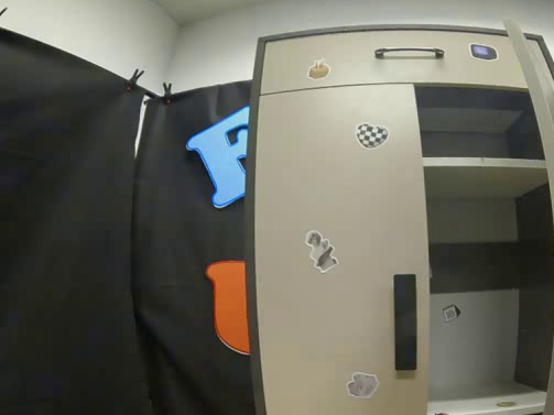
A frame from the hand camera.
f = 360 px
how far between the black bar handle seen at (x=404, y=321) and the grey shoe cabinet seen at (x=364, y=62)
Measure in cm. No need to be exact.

Just about 46 cm.

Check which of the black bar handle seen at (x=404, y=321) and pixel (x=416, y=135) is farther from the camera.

Pixel (x=416, y=135) is further.

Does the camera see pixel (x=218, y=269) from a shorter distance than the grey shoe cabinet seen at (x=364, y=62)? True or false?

false

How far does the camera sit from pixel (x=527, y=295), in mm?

I'd say 553 mm.

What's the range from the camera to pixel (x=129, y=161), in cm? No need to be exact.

The depth is 105 cm.

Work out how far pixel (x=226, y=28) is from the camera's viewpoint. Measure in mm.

About 1636 mm.

